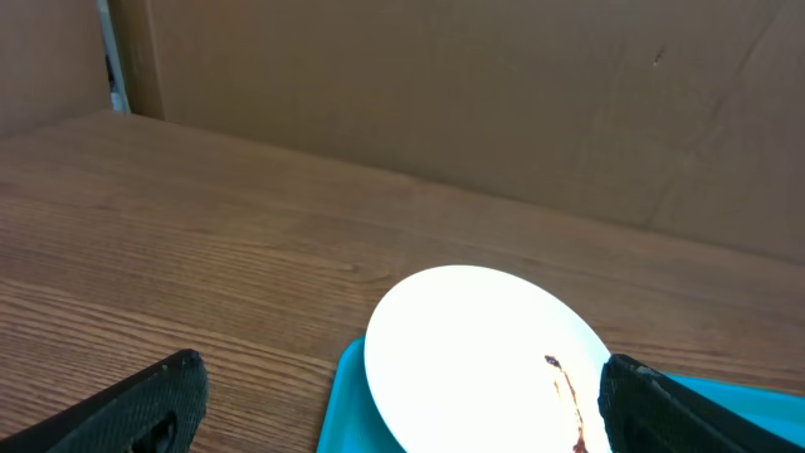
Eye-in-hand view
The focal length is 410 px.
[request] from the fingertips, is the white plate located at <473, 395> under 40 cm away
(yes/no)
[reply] yes
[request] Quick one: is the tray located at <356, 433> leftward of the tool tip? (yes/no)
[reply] yes
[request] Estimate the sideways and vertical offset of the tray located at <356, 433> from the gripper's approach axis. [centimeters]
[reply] left: 2.9; down: 15.1
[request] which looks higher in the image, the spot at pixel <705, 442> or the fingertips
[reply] the fingertips
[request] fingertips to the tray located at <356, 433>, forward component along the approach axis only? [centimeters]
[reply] 9.8
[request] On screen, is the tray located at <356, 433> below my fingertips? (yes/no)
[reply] yes
